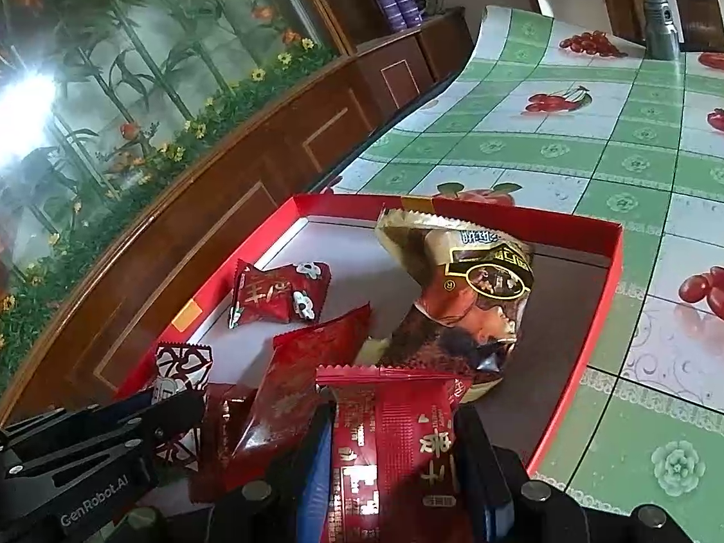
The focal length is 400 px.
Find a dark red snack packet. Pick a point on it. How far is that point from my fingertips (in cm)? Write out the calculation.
Where the fingertips would meet: at (399, 422), depth: about 12.9 cm
Dark red snack packet: at (284, 293), depth: about 22.9 cm
Forward = object depth - fingertip depth = 22.9 - 12.9 = 10.0 cm
Right of the fingertips: about -6.7 cm
Down from the fingertips: about -4.8 cm
Total distance = sqrt(forward^2 + right^2 + down^2) = sqrt(10.0^2 + (-6.7)^2 + (-4.8)^2) = 13.0 cm
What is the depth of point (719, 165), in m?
0.194
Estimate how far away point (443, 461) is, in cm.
9.8
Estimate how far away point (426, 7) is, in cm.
121.2
